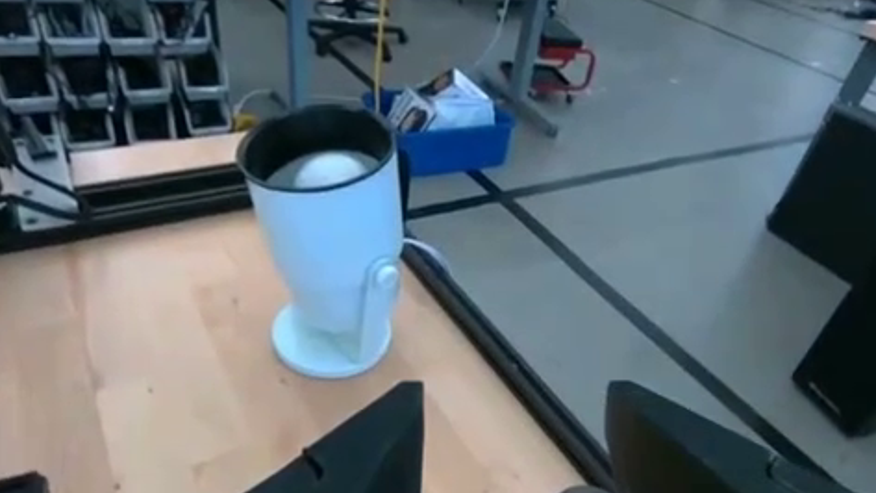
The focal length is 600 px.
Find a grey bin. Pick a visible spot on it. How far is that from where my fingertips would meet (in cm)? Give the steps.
Where the fingertips would meet: pixel (512, 404), depth ≈ 10.9 cm
Grey bin: pixel (71, 32), depth ≈ 181.5 cm
Ahead = object depth − fingertip depth = 181.5 − 10.9 = 170.6 cm
Right of the fingertips ≈ -118.8 cm
Down from the fingertips ≈ -84.6 cm
Straight-line distance = √(ahead² + right² + down²) = √(170.6² + (-118.8)² + (-84.6)²) = 224.4 cm
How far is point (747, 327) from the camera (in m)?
2.001
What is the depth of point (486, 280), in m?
2.014
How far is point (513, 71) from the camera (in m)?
2.996
